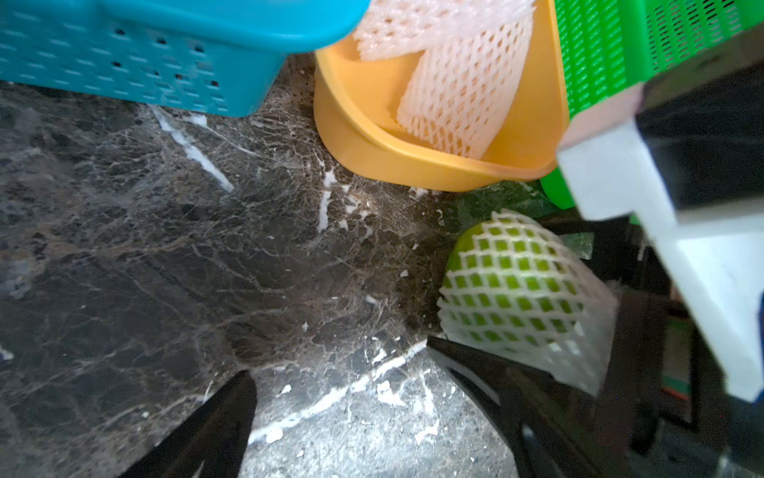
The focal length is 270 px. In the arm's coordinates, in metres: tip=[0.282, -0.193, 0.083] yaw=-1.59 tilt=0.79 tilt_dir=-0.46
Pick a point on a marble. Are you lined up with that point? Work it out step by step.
Marble: at (171, 283)
Where the gripper would land, going straight down: (329, 350)
Error right in the picture ≈ -0.082 m
Error up in the picture ≈ 0.035 m
Picture right, in the arm's axes = (cos(yaw), sin(yaw)) = (cos(-1.59), sin(-1.59)) = (-0.019, -1.000)
Picture up, in the arm's axes = (-sin(yaw), cos(yaw)) = (1.000, -0.019)
Move = error right × picture right + error up × picture up = -0.082 × (-0.019, -1.000) + 0.035 × (1.000, -0.019) = (0.037, 0.081) m
Target = tip + move = (0.282, -0.193) + (0.037, 0.081) = (0.319, -0.112) m
Length of the move = √(0.037² + 0.081²) = 0.089 m
Lined up (within 0.02 m)? 0.089 ≥ 0.02, so no
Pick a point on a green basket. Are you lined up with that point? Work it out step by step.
Green basket: at (624, 40)
Where the gripper would land, going straight down: (329, 350)
Error right in the picture ≈ 0.168 m
Error up in the picture ≈ 0.180 m
Picture right, in the arm's axes = (cos(yaw), sin(yaw)) = (cos(-1.59), sin(-1.59)) = (-0.019, -1.000)
Picture up, in the arm's axes = (-sin(yaw), cos(yaw)) = (1.000, -0.019)
Move = error right × picture right + error up × picture up = 0.168 × (-0.019, -1.000) + 0.180 × (1.000, -0.019) = (0.177, -0.171) m
Target = tip + move = (0.282, -0.193) + (0.177, -0.171) = (0.459, -0.364) m
Length of the move = √(0.177² + (-0.171)²) = 0.246 m
Lined up (within 0.02 m)? 0.246 ≥ 0.02, so no
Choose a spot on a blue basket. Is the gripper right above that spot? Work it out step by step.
Blue basket: at (197, 55)
Where the gripper would land, going straight down: (329, 350)
Error right in the picture ≈ -0.067 m
Error up in the picture ≈ 0.106 m
Picture right, in the arm's axes = (cos(yaw), sin(yaw)) = (cos(-1.59), sin(-1.59)) = (-0.019, -1.000)
Picture up, in the arm's axes = (-sin(yaw), cos(yaw)) = (1.000, -0.019)
Move = error right × picture right + error up × picture up = -0.067 × (-0.019, -1.000) + 0.106 × (1.000, -0.019) = (0.107, 0.065) m
Target = tip + move = (0.282, -0.193) + (0.107, 0.065) = (0.389, -0.128) m
Length of the move = √(0.107² + 0.065²) = 0.125 m
Lined up (within 0.02 m)? 0.125 ≥ 0.02, so no
